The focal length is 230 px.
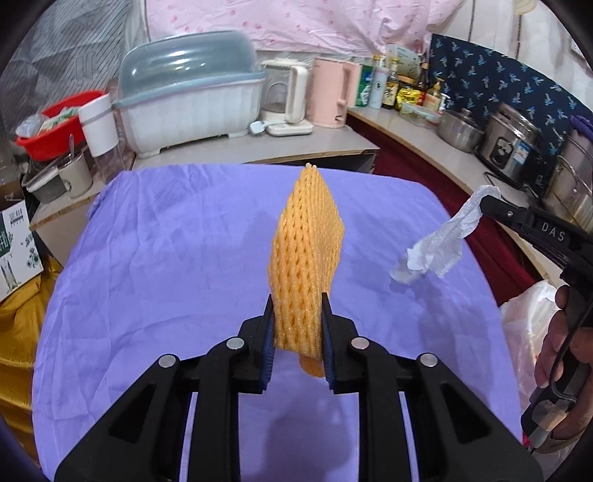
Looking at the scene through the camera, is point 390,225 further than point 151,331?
Yes

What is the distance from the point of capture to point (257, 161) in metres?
0.494

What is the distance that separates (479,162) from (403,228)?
23.62 inches

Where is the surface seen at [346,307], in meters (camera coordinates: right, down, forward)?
(0.054, 0.074, 0.240)

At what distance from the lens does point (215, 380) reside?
0.183 ft

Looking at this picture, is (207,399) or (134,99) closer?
(207,399)

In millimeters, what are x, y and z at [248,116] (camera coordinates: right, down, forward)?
(-131, -333, 538)

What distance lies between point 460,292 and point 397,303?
0.123m

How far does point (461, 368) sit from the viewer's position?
0.625 ft

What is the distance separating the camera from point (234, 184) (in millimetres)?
358

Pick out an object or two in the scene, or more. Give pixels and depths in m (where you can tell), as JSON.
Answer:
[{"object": "tissue", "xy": [437, 248], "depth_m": 0.187}, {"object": "red basin", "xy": [58, 130]}, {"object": "covered dish rack", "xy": [189, 100], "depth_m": 0.417}, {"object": "purple tablecloth", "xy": [167, 260], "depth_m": 0.249}, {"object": "orange foam fruit net", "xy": [306, 252]}]

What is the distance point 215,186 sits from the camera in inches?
13.70

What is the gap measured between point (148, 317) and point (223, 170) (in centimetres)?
28.1

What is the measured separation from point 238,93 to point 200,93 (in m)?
0.098

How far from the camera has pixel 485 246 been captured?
460 mm

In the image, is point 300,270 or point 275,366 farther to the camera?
point 275,366

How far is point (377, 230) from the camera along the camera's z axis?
0.332 m

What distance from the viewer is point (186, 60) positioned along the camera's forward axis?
378mm
